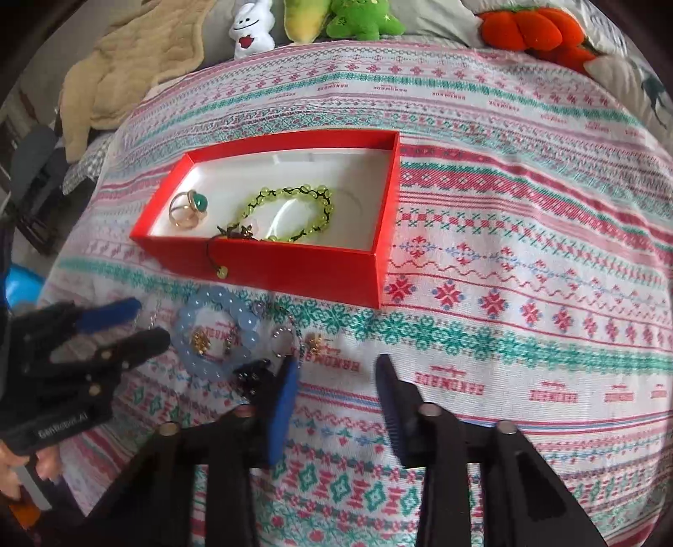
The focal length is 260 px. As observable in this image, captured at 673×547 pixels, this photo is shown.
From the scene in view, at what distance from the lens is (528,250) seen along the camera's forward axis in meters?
0.137

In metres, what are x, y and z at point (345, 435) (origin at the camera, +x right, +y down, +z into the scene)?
(0.004, 0.072, 0.120)

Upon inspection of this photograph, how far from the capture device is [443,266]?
147mm

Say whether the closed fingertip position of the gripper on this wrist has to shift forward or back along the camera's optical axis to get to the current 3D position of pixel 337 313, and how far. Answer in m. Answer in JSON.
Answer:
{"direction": "forward", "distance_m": 0.021}

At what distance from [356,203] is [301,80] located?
281 millimetres

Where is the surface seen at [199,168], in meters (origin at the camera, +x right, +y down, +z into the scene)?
(-0.118, -0.109, 0.180)

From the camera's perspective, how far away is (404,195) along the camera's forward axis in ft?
0.586

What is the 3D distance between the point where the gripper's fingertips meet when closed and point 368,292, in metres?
0.041

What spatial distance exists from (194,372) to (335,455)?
0.352 ft

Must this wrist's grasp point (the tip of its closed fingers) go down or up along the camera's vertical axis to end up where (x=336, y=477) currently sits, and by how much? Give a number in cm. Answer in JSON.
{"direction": "down", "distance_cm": 5.5}

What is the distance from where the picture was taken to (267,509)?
10.1 centimetres

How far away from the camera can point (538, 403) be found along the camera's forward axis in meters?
0.106

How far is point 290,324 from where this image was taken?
15.3cm

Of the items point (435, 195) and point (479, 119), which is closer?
point (435, 195)

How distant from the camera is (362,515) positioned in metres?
0.094

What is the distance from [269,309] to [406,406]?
0.357 ft

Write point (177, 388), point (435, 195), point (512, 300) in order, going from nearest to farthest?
point (512, 300)
point (177, 388)
point (435, 195)

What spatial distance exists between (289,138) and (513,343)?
0.191m

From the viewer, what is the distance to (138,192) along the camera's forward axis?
234 millimetres

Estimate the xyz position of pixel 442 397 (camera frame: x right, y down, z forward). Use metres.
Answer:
(0.055, 0.054, 0.121)

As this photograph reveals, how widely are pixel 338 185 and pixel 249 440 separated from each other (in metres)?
0.137

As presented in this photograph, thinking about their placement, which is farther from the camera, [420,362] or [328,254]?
[420,362]

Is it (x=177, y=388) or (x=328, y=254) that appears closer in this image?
(x=328, y=254)

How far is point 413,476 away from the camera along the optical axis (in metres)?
0.105

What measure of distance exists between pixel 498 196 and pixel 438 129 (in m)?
0.096

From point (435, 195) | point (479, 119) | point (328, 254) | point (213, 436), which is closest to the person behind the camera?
point (213, 436)

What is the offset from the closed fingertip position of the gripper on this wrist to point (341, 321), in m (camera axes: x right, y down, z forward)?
(0.001, -0.022, 0.019)
